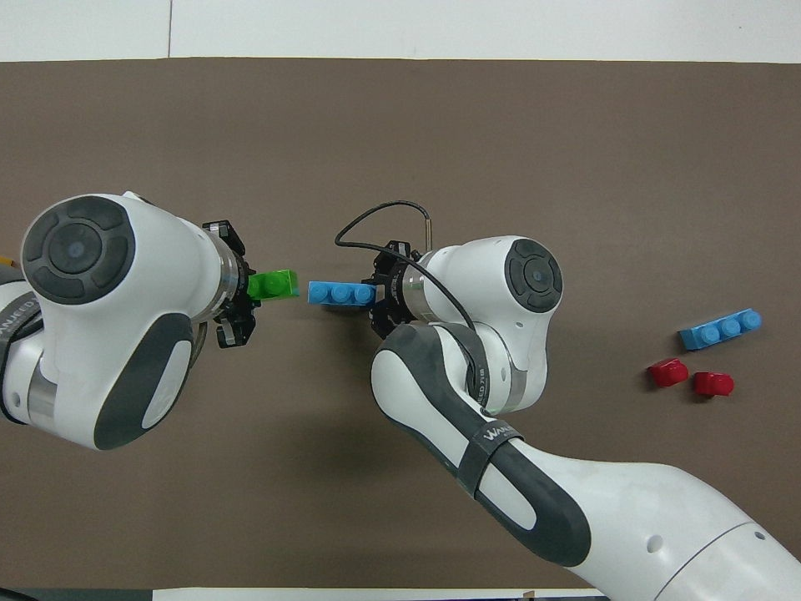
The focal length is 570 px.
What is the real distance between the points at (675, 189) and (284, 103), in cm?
61.9
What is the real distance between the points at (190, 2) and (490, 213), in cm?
58.6
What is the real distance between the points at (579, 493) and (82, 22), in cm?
100.9
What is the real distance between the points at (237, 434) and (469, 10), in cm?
75.1
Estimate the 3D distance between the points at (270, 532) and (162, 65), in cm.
72.9
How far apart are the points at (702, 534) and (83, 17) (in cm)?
108.1
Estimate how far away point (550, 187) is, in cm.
88.0
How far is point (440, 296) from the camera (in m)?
0.594
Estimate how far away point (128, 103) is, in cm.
88.8
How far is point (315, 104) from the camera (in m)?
0.892
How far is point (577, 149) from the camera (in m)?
0.885
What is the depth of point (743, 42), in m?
0.907
